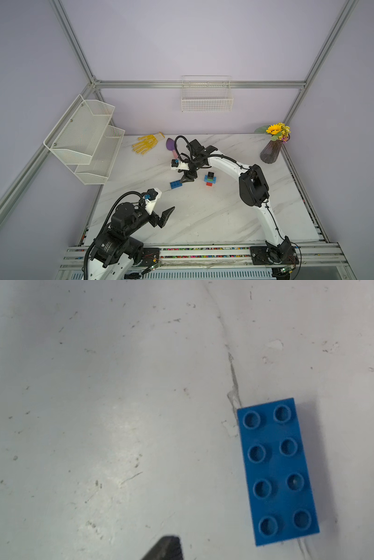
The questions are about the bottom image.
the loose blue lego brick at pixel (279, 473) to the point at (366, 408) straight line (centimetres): 6.4
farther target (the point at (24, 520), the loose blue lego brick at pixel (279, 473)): point at (24, 520)
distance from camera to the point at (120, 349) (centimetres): 21.1
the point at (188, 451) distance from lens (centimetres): 18.8
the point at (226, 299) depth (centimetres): 19.5
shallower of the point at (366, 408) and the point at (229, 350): point at (366, 408)
